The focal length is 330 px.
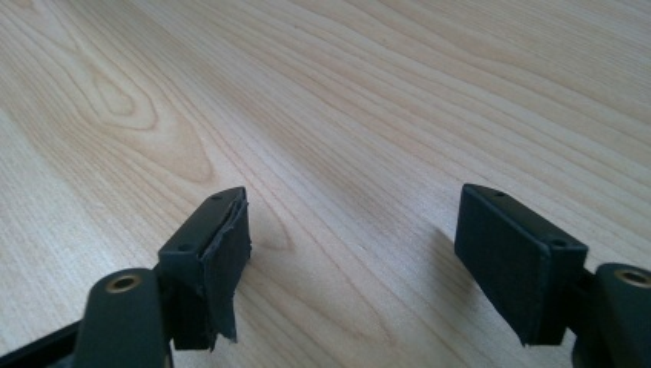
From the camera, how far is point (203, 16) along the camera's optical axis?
0.170 metres

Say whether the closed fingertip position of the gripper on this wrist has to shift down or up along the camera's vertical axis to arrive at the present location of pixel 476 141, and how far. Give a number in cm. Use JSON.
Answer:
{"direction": "up", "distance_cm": 2.3}

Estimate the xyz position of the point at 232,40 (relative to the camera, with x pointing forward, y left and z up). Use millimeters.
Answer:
(160, 44, 69)

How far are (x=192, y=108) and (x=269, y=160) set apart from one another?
43 mm

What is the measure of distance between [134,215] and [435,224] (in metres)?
0.101

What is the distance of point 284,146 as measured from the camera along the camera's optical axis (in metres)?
0.127

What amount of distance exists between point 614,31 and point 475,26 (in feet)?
0.218

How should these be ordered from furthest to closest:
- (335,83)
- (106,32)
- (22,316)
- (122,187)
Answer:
(106,32)
(335,83)
(122,187)
(22,316)

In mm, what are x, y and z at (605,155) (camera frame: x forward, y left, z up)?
(124, -105, 10)

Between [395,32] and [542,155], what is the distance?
8.7 centimetres

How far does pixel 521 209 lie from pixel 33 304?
136mm

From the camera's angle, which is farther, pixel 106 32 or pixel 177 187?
pixel 106 32

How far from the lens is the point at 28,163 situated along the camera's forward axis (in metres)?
0.124

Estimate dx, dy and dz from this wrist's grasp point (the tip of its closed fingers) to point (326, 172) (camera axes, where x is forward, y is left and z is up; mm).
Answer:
(8, 8, 11)

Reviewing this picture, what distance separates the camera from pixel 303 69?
0.149 m

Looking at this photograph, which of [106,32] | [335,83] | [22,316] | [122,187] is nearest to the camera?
[22,316]

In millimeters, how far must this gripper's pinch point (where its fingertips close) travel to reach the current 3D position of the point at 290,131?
39

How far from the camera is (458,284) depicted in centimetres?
10.0

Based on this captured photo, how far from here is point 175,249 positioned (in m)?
0.061

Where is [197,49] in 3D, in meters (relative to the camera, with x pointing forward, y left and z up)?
(0.156, 0.060, 0.063)

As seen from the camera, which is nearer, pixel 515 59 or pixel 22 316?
pixel 22 316

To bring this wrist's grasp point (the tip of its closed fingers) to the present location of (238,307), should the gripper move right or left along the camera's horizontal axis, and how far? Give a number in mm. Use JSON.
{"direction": "left", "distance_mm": 34}

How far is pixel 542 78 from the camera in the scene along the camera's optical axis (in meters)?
0.145

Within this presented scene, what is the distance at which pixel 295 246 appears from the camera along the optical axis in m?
0.107

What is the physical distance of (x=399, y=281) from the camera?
0.331 feet

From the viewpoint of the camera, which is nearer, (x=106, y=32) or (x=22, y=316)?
(x=22, y=316)

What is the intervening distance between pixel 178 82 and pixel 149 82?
0.013 meters
